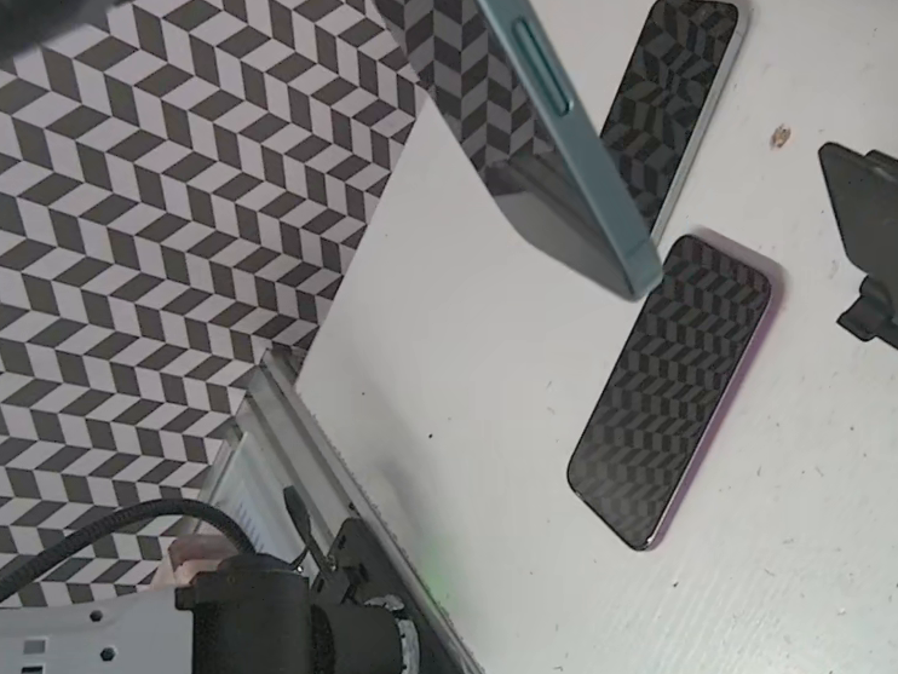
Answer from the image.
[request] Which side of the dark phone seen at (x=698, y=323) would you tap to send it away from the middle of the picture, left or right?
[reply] left
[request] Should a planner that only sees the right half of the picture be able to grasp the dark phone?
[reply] yes
